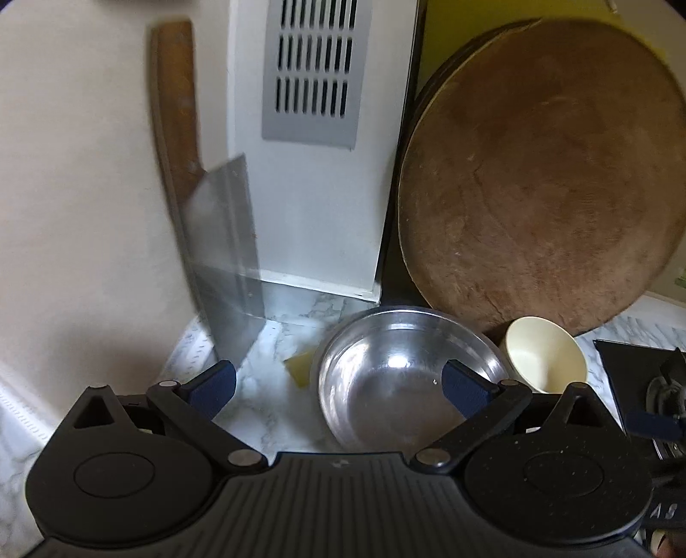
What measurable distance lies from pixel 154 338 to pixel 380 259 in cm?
22.4

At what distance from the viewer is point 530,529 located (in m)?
0.035

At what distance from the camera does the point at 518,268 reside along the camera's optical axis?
11.25 inches

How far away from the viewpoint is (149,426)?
3.26 inches

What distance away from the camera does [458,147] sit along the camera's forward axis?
21.5 centimetres

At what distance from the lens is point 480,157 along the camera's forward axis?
0.718ft

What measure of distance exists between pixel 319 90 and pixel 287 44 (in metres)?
0.049

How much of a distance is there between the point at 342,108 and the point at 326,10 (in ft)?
0.286

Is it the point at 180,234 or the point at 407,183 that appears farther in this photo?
the point at 407,183

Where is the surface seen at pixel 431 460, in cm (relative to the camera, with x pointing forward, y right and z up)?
(5.8, 1.9, -3.6)

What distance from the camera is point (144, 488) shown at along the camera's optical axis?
4.3cm

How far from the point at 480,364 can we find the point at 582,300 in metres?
0.164

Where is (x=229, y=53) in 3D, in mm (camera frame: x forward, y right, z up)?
(204, -92, 193)

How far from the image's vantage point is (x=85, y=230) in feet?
0.404

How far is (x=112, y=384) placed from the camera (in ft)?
0.515

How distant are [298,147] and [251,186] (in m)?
0.060

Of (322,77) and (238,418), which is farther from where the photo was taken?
(238,418)

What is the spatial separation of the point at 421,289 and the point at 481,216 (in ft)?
0.316

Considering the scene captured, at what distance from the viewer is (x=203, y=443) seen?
2.53 inches

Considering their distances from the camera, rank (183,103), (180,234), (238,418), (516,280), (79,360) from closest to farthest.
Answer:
(79,360) → (183,103) → (180,234) → (238,418) → (516,280)

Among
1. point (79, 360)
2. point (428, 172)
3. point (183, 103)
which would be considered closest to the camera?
point (79, 360)

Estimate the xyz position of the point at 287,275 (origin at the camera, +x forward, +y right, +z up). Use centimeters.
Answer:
(34.3, -5.6, 1.1)
